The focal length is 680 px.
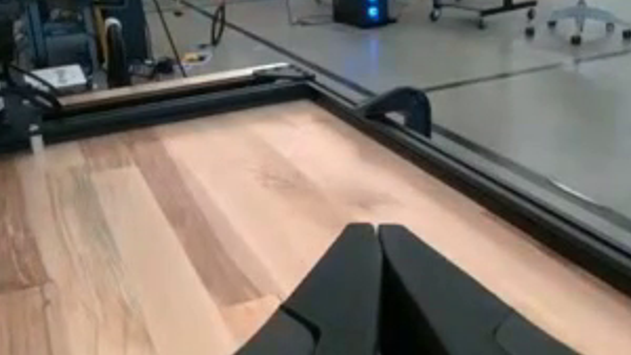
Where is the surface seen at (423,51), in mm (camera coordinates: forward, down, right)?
(4665, -874, 746)

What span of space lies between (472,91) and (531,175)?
1.129 meters

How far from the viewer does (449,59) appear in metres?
4.417

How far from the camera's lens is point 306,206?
0.556 meters

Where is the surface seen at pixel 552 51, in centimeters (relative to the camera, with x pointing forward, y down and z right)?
(452.5, -84.8, 158.4)

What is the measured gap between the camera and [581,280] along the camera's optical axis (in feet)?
1.455

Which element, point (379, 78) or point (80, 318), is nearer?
point (80, 318)

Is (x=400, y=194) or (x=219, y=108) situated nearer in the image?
(x=400, y=194)

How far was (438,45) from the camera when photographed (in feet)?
15.853

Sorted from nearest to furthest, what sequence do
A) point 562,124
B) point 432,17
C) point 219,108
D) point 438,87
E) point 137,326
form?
1. point 137,326
2. point 219,108
3. point 562,124
4. point 438,87
5. point 432,17

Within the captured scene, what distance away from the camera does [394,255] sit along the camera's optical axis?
0.303 ft

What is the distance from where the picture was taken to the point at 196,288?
0.451 m

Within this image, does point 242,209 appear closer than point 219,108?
Yes

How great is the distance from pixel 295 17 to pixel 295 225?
517.9 cm

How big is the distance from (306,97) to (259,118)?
0.287 feet

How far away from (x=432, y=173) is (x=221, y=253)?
212mm

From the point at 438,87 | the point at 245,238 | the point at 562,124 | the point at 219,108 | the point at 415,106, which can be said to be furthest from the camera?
the point at 438,87

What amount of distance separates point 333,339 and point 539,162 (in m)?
2.983

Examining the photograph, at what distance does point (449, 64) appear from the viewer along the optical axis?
436.4cm

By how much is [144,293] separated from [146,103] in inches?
15.68

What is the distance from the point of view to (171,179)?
616mm

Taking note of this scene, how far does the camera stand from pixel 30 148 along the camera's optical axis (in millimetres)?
699

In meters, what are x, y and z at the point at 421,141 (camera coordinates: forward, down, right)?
(0.644, -0.034, 0.100)
